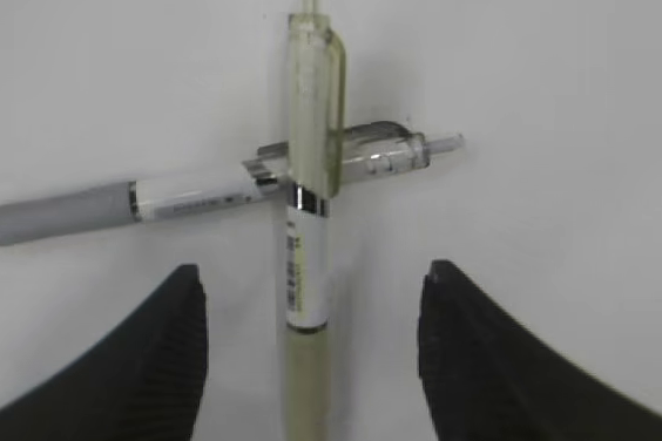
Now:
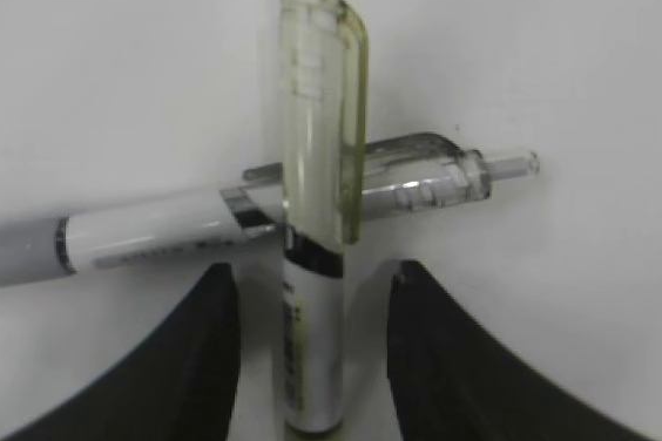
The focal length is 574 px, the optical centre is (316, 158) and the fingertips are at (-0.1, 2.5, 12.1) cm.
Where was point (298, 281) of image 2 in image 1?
[297, 219]
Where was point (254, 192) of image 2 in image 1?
[266, 163]
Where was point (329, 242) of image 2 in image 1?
[319, 194]
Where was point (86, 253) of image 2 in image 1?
[150, 204]
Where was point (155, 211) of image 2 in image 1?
[198, 175]
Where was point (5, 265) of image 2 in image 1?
[93, 213]
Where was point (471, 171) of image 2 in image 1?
[416, 147]
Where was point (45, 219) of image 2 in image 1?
[116, 185]
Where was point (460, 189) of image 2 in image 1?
[409, 159]
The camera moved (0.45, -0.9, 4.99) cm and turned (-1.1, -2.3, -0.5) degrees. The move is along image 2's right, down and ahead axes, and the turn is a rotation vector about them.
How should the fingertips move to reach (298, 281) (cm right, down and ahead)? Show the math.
Match in image 1: (297, 219)
Lens distortion: small
Without the rotation = (297, 219) rotated by (1.1, 2.3, 0.5) degrees = (320, 208)
Disparity in y = 208 − 281 = -73 px
Pixels from centre = 208 − 158 = 50 px
Depth = (focal length × move down − pixels from centre × move ahead) / disparity = (574 × (-0.9) − 50 × 4.99) / (-73) = (-516.6 − 249.5) / (-73) = -766.1 / (-73) = 10.5 cm
Right of the camera = (x − centre x) × depth / focal length = (298 − 316) × 10.5 / 574 = -0.3 cm
Down from the camera = (y − centre y) × depth / focal length = (281 − 158) × 10.5 / 574 = 2.2 cm
From the fingertips = (right, down, depth) − fingertips = (-0.3, 2.2, 10.5) − (-0.1, 2.5, 12.1) = (-0.2, -0.3, -1.6) cm
Between the fingers? yes
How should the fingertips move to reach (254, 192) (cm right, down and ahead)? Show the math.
Match in image 1: (266, 163)
Lens distortion: small
Without the rotation = (266, 163) rotated by (1.1, 2.3, 0.5) degrees = (289, 152)
Disparity in y = 152 − 192 = -40 px
Pixels from centre = 152 − 158 = -6 px
Depth = (focal length × move down − pixels from centre × move ahead) / disparity = (574 × (-0.9) − (-6) × 4.99) / (-40) = (-516.6 − (-29.94)) / (-40) = -486.66 / (-40) = 12.2 cm
Right of the camera = (x − centre x) × depth / focal length = (254 − 316) × 12.2 / 574 = -1.3 cm
Down from the camera = (y − centre y) × depth / focal length = (192 − 158) × 12.2 / 574 = 0.7 cm
From the fingertips = (right, down, depth) − fingertips = (-1.3, 0.7, 12.2) − (-0.1, 2.5, 12.1) = (-1.2, -1.8, 0.1) cm
Between the fingers? maybe
